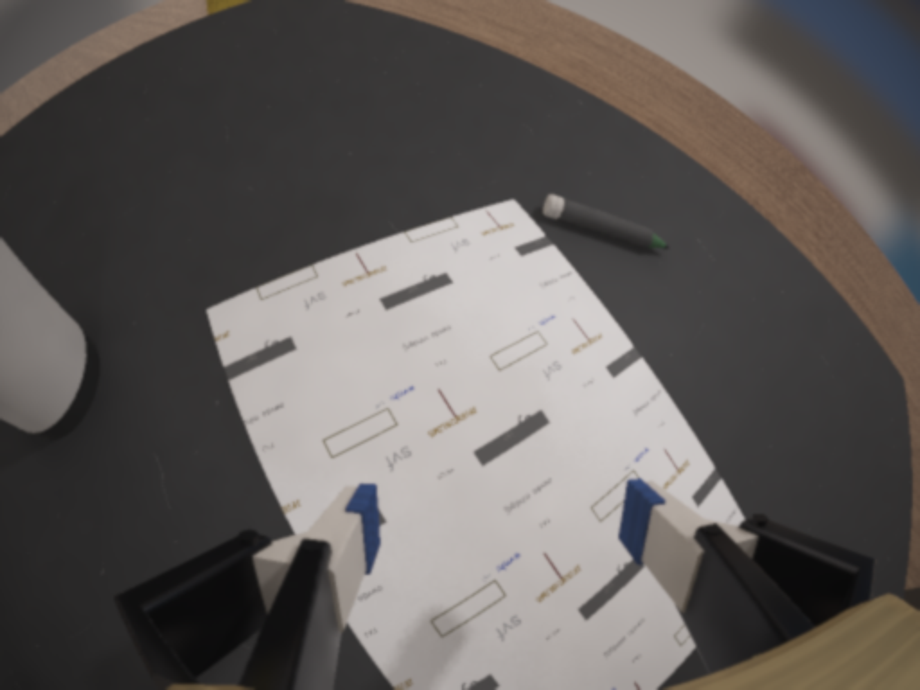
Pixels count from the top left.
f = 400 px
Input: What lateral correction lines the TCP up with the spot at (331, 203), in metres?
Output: Left by 0.094 m
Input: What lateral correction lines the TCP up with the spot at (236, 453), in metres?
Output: Left by 0.114 m
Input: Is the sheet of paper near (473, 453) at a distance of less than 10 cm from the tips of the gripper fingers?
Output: Yes
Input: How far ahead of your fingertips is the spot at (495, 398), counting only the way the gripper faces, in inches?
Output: Around 3.4 in
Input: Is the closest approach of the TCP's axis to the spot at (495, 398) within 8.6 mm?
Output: No
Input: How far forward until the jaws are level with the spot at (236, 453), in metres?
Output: Around 0.048 m
